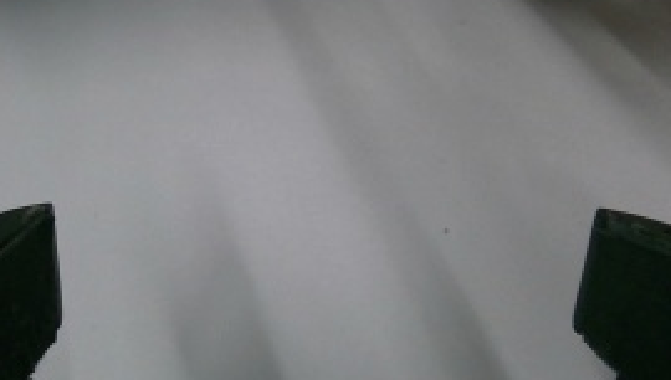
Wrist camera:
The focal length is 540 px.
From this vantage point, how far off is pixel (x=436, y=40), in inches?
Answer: 6.9
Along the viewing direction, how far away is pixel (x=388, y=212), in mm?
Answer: 147
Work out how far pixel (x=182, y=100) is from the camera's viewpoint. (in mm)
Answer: 171
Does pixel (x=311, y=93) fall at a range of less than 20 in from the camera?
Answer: Yes
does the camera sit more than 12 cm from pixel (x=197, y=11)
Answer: Yes
